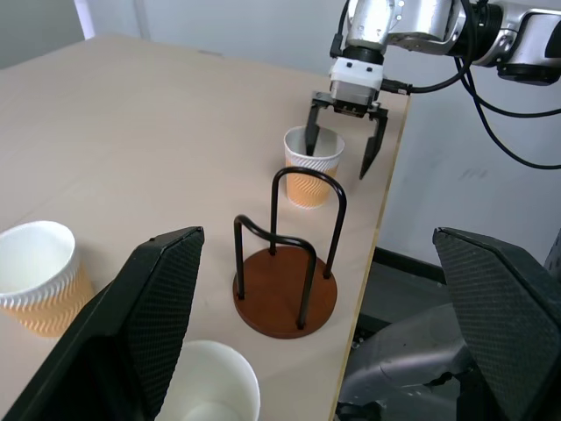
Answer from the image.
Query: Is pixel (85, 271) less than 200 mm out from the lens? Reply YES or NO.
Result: NO.
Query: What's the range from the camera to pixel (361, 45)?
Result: 366 mm.
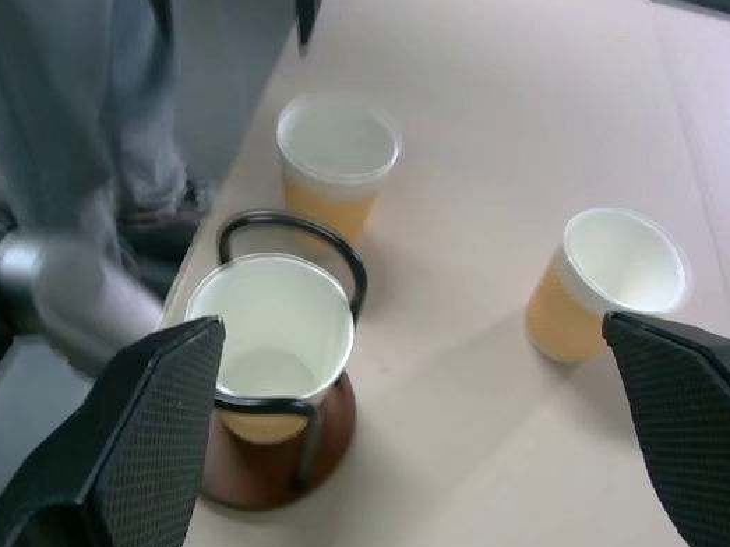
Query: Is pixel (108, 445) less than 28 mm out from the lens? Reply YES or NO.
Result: NO.
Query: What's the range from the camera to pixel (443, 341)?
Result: 358 mm.
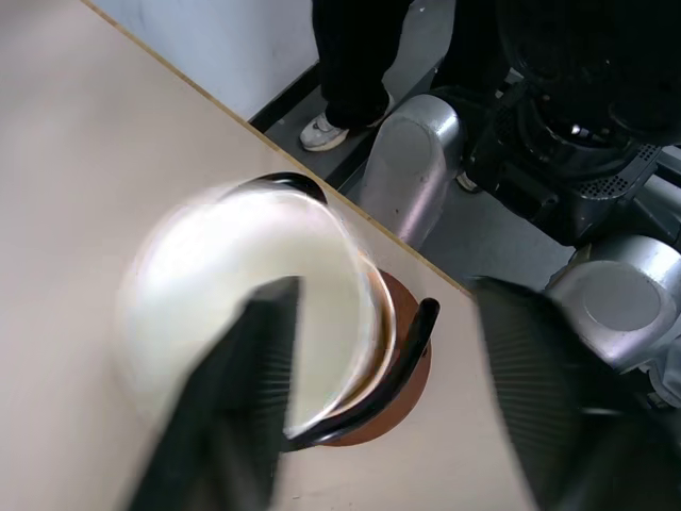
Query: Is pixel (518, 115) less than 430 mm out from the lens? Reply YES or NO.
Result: YES.
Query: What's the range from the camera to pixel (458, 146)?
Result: 388 mm.
